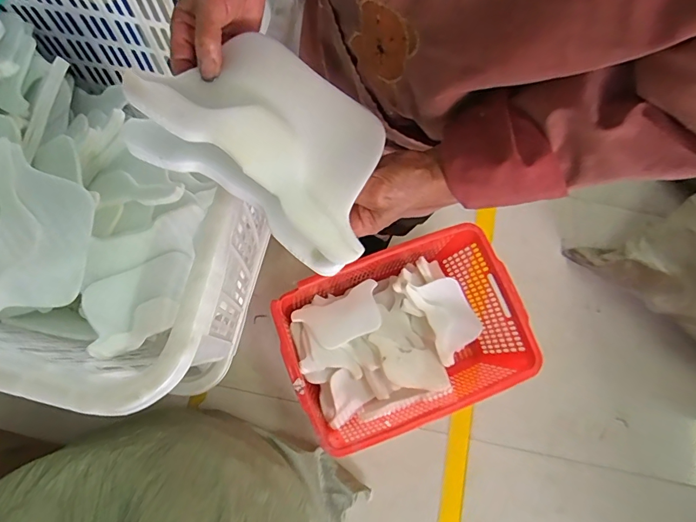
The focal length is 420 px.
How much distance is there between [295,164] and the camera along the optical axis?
0.375m

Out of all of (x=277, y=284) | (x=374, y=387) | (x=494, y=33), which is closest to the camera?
(x=494, y=33)

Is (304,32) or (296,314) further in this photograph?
(296,314)

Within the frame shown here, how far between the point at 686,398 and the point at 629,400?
1.474 feet

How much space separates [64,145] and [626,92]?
755 millimetres

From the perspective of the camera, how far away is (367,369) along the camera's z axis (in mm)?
1105

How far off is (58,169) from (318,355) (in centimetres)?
68.9

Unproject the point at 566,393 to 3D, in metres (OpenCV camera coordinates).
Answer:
(0.610, 0.373, 1.256)

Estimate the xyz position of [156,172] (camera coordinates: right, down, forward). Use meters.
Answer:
(-0.310, -0.144, 0.655)

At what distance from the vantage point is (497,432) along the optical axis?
122.3cm

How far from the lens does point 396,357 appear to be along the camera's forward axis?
3.587ft

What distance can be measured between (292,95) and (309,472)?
96.2cm

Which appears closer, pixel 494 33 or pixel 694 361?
pixel 494 33

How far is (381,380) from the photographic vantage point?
1.086 meters

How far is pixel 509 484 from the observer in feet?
3.924

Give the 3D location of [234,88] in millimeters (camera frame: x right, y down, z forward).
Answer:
(-104, -156, 375)

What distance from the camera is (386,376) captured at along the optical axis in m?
1.079

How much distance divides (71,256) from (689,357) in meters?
1.537

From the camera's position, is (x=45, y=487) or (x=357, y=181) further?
(x=45, y=487)

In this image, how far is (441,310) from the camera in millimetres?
1161

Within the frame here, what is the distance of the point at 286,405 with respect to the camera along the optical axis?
3.845 ft

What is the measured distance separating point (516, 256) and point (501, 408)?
1.547 ft

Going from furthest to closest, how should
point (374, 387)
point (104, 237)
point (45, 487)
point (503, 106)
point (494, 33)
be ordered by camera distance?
point (374, 387)
point (104, 237)
point (45, 487)
point (503, 106)
point (494, 33)
